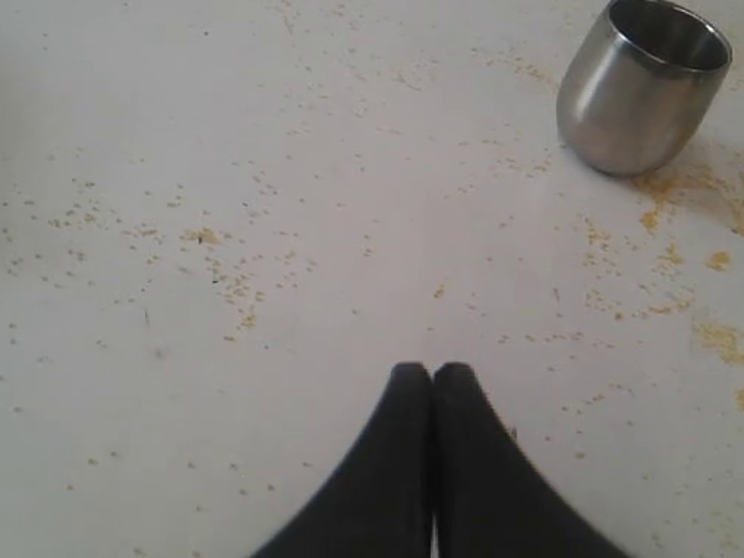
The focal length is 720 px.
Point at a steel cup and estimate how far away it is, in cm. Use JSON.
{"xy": [642, 84], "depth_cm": 33.6}
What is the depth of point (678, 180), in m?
0.394
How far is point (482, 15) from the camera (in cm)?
47.5
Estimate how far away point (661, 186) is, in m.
0.386
